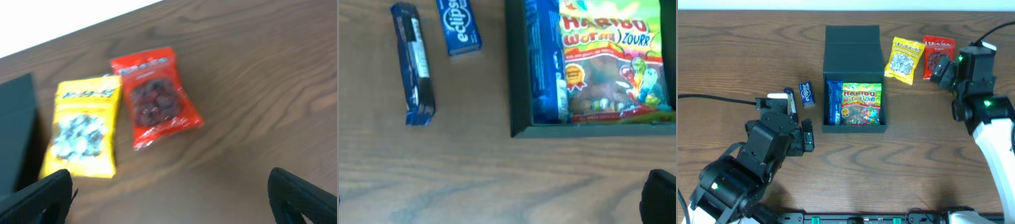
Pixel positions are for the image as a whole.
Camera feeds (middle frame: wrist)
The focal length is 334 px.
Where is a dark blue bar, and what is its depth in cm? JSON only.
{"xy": [414, 63], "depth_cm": 35.1}
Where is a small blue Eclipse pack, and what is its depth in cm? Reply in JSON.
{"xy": [458, 20], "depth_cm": 38.0}
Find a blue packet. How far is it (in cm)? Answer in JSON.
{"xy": [543, 53], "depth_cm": 35.5}
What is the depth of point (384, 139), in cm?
35.2
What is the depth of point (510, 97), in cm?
37.8
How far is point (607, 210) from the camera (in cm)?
35.3
